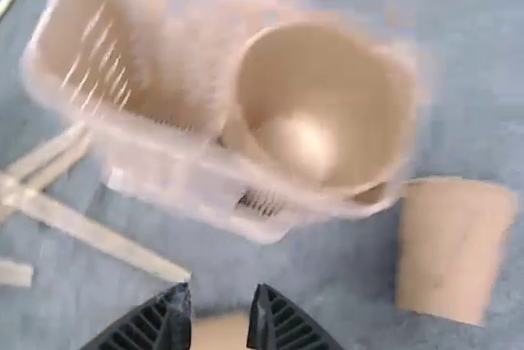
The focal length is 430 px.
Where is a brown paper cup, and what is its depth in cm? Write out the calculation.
Location: (456, 220)
Edges: (435, 315), (465, 180)
Apparent size = sqrt((465 - 435)^2 + (315 - 180)^2) = 138 px
Physical size: about 8.5 cm
Depth = focal length * physical size / apparent size = 430 * 8.5 / 138 = 26.5 cm
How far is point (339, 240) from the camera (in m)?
0.323
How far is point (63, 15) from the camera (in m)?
0.181
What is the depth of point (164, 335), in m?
0.114
